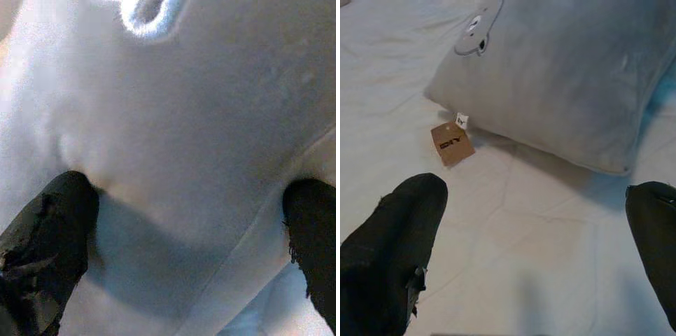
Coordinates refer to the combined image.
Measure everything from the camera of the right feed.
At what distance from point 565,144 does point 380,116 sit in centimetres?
32.0

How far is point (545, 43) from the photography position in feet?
0.68

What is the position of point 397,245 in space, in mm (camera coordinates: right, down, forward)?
(-25, 18, 65)

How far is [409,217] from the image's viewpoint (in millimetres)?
72

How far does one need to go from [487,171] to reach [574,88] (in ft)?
0.46

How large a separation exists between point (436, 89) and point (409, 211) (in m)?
0.27

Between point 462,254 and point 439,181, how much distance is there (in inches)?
7.21

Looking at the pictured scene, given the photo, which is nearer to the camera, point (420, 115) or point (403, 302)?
point (403, 302)

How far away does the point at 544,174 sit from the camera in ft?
0.94

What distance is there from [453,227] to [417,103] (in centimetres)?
22.1

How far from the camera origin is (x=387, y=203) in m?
0.08

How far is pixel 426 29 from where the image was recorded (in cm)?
56.0

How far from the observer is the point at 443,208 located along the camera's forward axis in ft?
0.33

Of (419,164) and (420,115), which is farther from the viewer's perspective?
(420,115)

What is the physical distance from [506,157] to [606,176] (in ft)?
0.35

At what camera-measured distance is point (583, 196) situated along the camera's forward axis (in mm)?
261

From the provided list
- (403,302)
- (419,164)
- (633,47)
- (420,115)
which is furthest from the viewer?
(420,115)

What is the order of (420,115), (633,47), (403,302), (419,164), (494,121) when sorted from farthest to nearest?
(420,115) > (419,164) > (494,121) > (633,47) > (403,302)

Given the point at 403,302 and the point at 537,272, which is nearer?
the point at 403,302

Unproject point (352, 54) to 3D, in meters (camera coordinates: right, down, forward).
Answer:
(-0.323, -0.236, 0.595)

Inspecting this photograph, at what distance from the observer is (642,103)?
205 mm

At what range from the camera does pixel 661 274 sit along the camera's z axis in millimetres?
78

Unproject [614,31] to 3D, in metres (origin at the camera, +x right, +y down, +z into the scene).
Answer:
(0.073, -0.093, 0.194)
